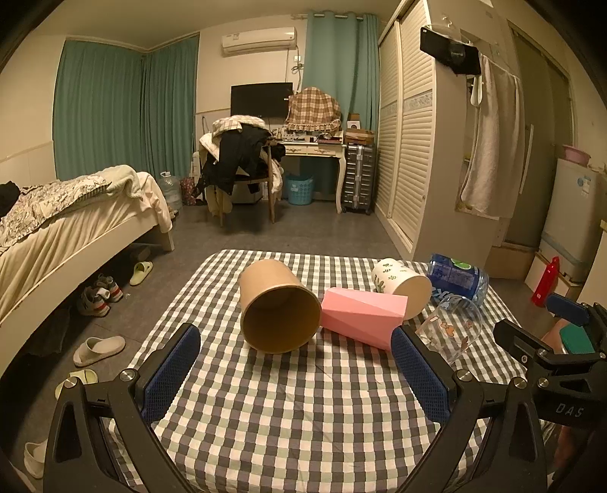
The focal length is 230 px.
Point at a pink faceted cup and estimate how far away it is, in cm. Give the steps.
Pixel: (360, 315)
Opposite edges: (353, 339), (368, 291)
Size in pixels = sqrt((368 - 353)^2 + (339 - 291)^2) = 50 px
Real size ≈ 5.7 cm
Depth = focal length * real size / size in pixels = 230 * 5.7 / 50 = 26.2 cm
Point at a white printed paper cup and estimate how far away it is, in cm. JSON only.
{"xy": [402, 281], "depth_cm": 27.1}
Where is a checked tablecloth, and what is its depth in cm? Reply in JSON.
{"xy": [304, 398], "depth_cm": 19.8}
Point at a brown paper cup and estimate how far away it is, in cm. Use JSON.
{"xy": [277, 303], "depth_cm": 30.7}
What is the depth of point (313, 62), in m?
1.95
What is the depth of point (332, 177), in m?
2.46
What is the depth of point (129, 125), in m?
2.23
